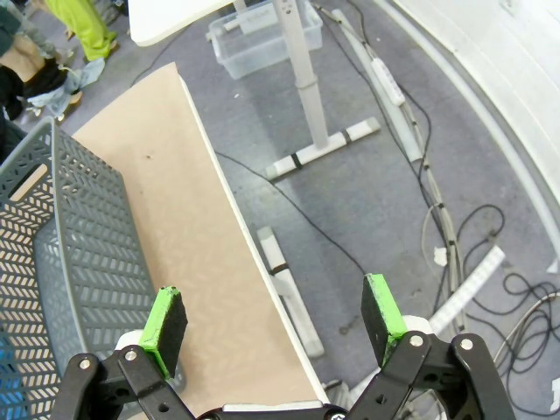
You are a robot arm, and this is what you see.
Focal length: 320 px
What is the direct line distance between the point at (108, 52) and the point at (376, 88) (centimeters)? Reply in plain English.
Going straight from the point at (108, 52) to the point at (376, 88) covers 186.1 cm.

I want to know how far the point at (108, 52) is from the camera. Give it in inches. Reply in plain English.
The distance from the camera to the point at (108, 52) is 72.8 in.

